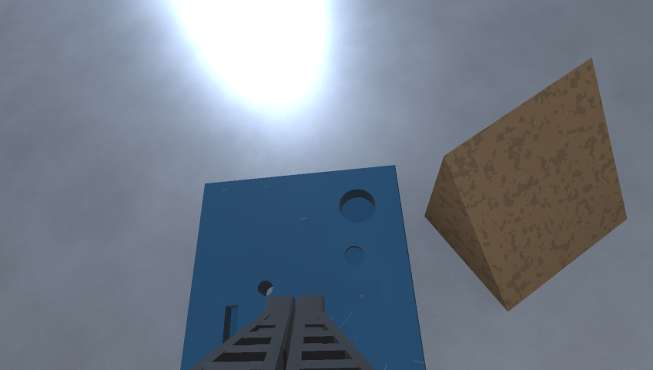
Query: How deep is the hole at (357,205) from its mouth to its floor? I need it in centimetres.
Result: 1.0cm.
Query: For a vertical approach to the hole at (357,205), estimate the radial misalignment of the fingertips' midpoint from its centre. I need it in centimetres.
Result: 5.8cm.
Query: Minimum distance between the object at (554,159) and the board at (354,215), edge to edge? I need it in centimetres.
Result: 1.3cm.
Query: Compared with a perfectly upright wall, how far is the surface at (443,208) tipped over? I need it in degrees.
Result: 0°.
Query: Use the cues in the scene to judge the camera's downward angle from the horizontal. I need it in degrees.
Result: 62°.
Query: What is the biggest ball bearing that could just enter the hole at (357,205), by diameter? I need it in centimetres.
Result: 1.8cm.
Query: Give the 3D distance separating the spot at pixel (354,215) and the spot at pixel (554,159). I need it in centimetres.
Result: 9.4cm.
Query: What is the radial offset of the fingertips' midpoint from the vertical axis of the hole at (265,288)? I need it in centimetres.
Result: 2.7cm.
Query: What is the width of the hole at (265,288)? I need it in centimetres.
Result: 0.7cm.
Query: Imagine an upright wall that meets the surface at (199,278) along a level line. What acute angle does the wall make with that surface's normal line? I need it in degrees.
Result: 0°.
